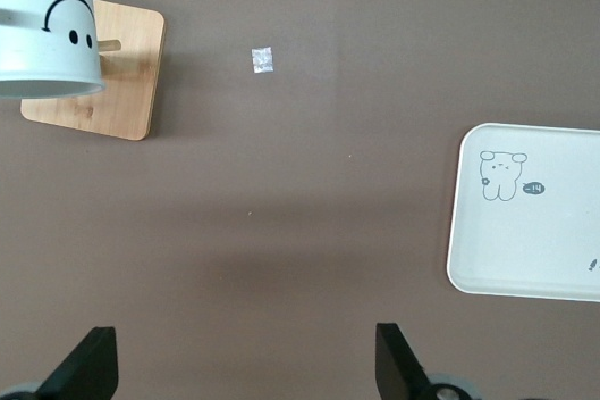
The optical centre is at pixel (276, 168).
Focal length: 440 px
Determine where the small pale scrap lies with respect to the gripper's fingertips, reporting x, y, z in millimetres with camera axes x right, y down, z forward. -8, -204, 384
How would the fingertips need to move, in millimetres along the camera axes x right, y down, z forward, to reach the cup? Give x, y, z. -146, -140, 103
